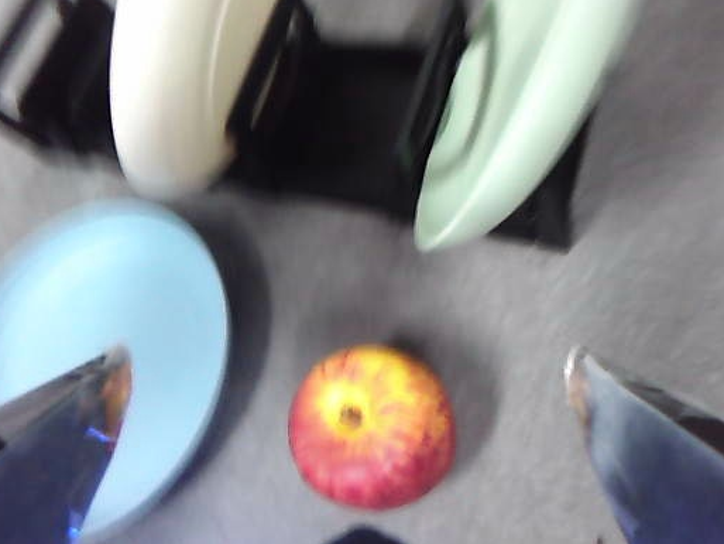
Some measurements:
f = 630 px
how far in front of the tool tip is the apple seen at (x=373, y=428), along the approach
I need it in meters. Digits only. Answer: 0.102
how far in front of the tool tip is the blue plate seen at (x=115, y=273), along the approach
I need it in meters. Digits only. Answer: 0.272
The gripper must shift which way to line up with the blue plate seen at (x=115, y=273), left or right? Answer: left
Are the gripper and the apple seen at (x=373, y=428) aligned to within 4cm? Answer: No.
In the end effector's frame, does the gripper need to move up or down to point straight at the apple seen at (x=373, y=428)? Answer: down
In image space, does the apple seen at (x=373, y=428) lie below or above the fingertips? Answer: Below.
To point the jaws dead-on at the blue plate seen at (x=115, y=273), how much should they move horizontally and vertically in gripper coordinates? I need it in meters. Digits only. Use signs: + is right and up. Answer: (-0.158, -0.100)
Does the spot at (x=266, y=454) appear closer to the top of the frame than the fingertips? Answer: No.
